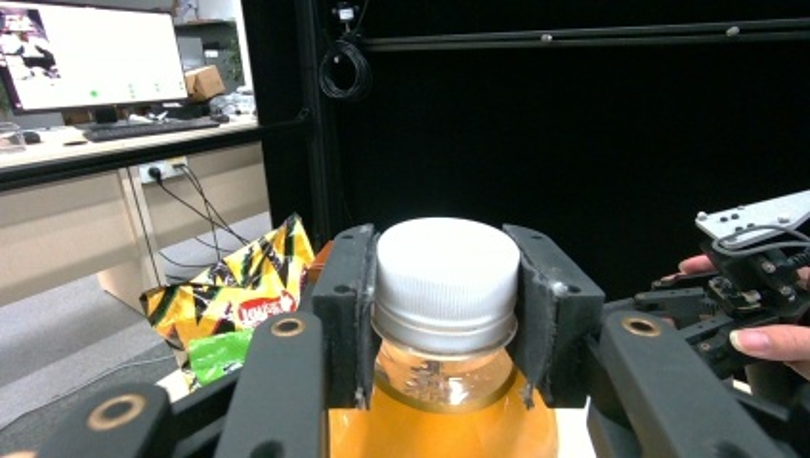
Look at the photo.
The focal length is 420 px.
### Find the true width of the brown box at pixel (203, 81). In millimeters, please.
161 mm.

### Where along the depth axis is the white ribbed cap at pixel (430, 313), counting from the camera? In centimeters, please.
7.4 cm.

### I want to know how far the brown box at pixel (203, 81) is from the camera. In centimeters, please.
183.2 cm.

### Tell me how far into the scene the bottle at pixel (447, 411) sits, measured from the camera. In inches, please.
3.1 in.

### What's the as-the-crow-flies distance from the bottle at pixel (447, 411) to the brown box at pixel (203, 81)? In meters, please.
2.091 m.

